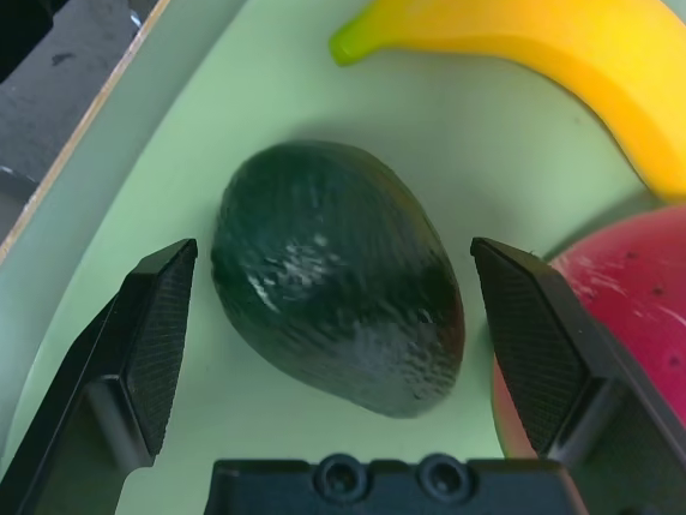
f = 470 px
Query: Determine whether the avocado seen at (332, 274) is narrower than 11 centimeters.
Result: Yep
